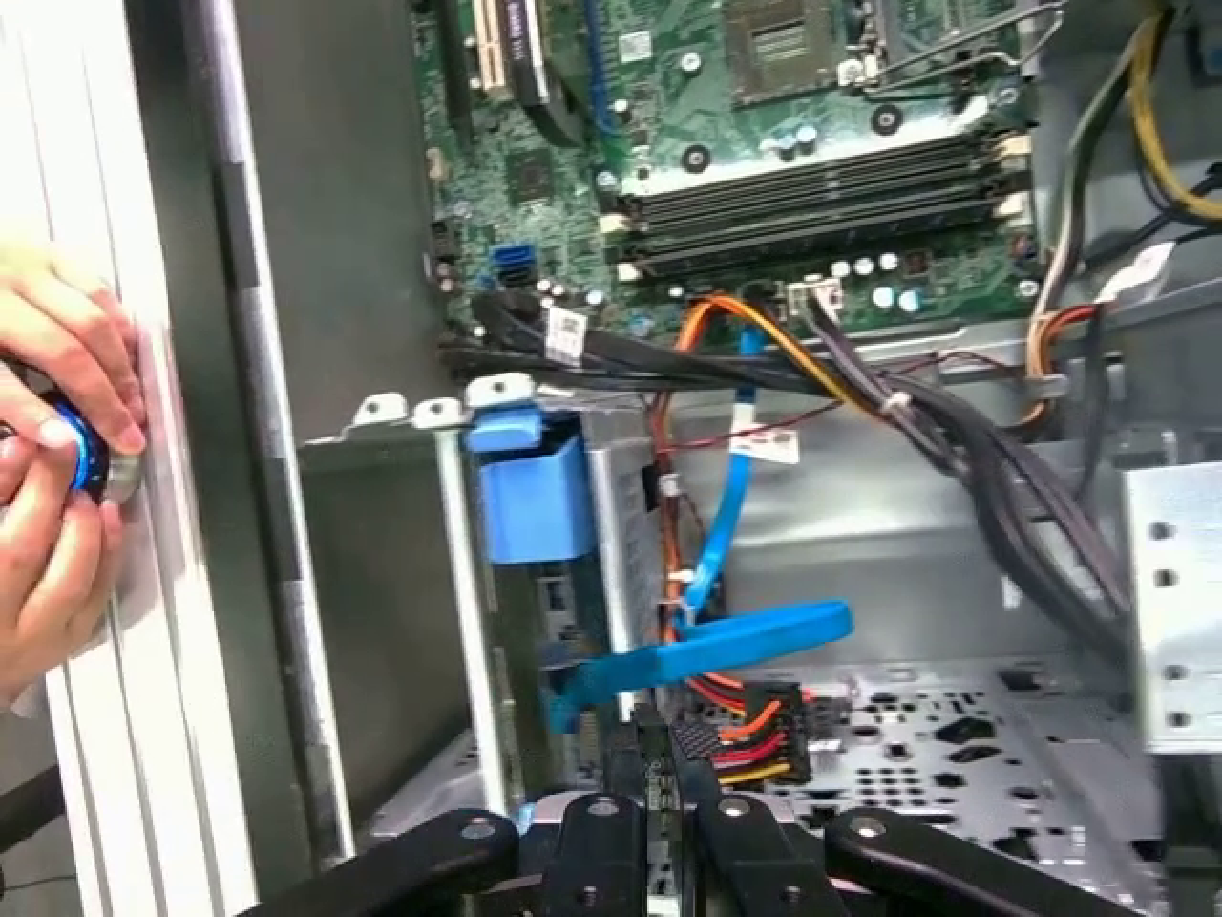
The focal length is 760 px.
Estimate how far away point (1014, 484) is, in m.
0.218
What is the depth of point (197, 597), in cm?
41.1
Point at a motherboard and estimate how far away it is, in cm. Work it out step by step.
Location: (638, 157)
Edges: (428, 170), (1028, 170)
Size in the image = 1028 - 428 = 600 px
Real size: about 24.1 cm
Depth = focal length * real size / size in the image = 760 * 24.1 / 600 = 30.5 cm
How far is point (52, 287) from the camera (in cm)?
36.7
